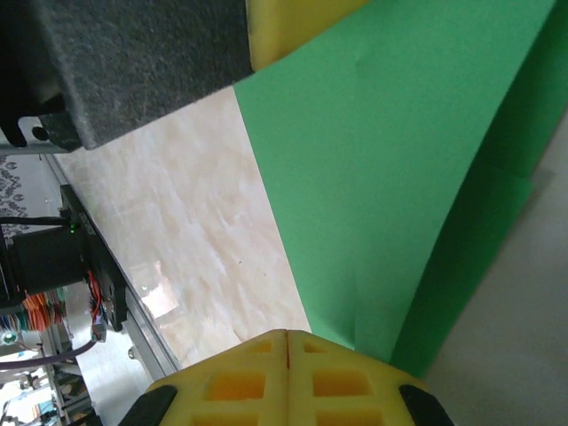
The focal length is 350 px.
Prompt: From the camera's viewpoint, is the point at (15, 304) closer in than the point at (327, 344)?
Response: No

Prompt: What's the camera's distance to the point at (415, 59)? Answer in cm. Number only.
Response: 6.3

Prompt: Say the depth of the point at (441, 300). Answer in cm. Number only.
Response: 7.8

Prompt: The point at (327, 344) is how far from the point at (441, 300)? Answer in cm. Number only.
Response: 2.8

